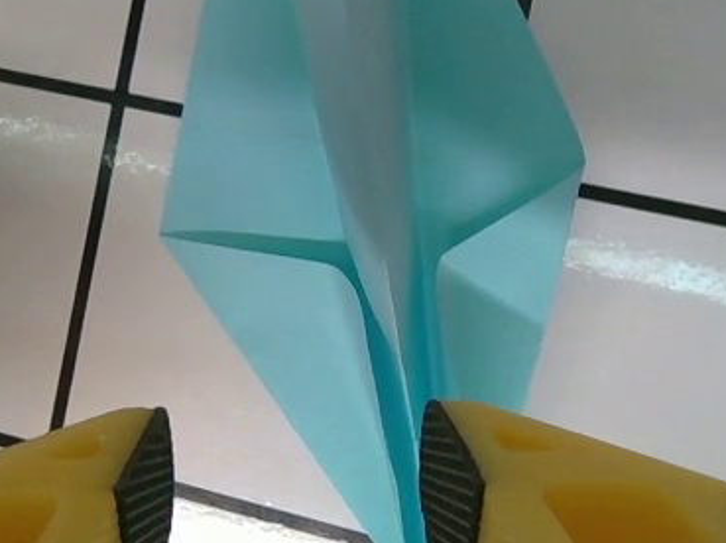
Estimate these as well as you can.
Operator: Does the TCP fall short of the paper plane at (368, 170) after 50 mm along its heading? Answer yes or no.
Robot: yes
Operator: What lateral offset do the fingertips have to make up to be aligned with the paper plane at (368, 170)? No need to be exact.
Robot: right 20 mm
